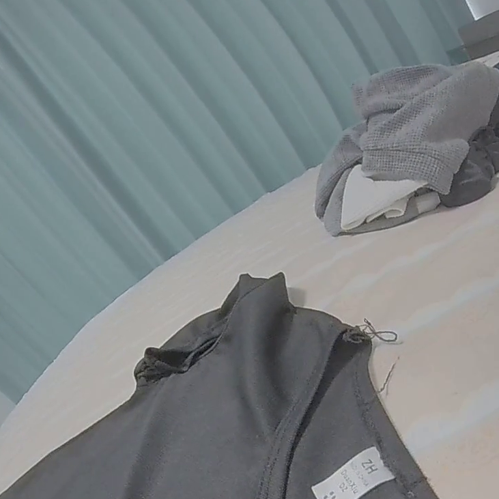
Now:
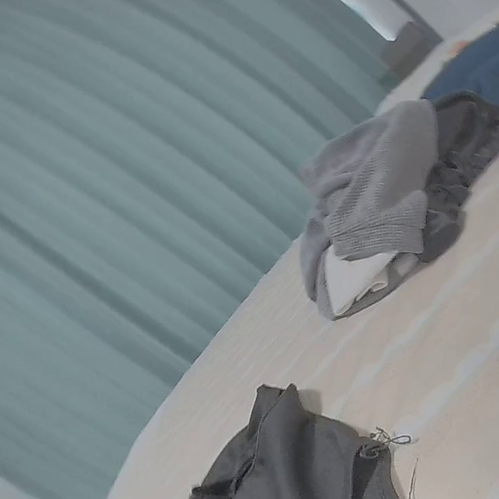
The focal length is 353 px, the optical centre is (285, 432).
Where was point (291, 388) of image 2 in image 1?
[279, 276]
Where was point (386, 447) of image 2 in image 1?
[369, 339]
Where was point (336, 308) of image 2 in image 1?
[344, 223]
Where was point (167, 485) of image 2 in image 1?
[111, 363]
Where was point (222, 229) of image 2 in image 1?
[242, 135]
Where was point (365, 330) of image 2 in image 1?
[368, 248]
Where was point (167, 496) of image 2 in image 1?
[108, 372]
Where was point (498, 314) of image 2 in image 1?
out of view
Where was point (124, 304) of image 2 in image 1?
[115, 181]
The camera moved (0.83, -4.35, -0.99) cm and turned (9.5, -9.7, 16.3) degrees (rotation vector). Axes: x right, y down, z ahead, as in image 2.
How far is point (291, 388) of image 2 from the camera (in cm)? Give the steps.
Same point in image 1: (279, 276)
Lens distortion: too large to triangulate
Depth: about 30.1 cm
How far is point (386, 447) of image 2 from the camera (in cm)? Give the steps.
Same point in image 1: (369, 339)
Lens distortion: small
Corrected for the turn = (369, 339) rotated by (-9.5, 9.7, -16.3) degrees = (408, 367)
Parallax in y = 367 - 447 = -80 px
Pixels from centre = 367 - 432 = -65 px
Depth = (focal length * move down - pixels from centre * move ahead) / parallax = (353 * (-4.35) - (-65) * (-0.99)) / (-80) = (-1535.55 - 64.35) / (-80) = -1599.9 / (-80) = 20.0 cm
